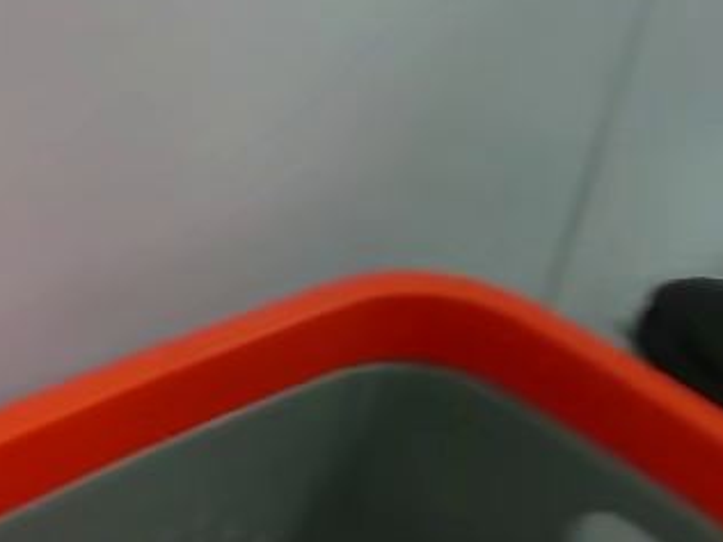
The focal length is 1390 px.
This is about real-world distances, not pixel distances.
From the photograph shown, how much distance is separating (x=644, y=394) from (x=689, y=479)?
0.074 ft

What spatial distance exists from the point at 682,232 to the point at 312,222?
278 millimetres

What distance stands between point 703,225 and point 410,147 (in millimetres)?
269

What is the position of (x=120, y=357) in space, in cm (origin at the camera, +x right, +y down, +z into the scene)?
(-6.0, 2.2, 35.8)

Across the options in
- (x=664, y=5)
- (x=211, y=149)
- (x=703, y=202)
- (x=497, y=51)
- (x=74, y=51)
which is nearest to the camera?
(x=74, y=51)

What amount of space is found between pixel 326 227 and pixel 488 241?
0.093 metres

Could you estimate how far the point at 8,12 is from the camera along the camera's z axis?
0.275 m

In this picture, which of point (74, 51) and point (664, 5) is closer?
point (74, 51)

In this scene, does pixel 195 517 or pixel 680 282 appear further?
pixel 680 282

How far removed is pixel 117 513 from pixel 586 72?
0.745 ft

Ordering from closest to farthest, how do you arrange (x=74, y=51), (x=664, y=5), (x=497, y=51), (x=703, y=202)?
(x=74, y=51) → (x=497, y=51) → (x=664, y=5) → (x=703, y=202)

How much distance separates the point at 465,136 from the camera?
42.6 centimetres

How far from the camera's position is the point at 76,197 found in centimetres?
31.8

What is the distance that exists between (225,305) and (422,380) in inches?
2.30

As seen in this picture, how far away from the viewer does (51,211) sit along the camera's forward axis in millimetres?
314

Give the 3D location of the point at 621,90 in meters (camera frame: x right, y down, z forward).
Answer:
(0.093, -0.065, 0.491)

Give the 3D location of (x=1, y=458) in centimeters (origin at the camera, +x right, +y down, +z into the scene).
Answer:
(-7.2, 3.7, 28.8)

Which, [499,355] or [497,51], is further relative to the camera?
[497,51]

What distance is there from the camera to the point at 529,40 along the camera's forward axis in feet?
1.388

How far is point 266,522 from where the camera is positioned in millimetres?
368

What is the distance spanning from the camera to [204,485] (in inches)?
13.44

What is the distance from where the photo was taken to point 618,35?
46.7 centimetres

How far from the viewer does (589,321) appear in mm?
592
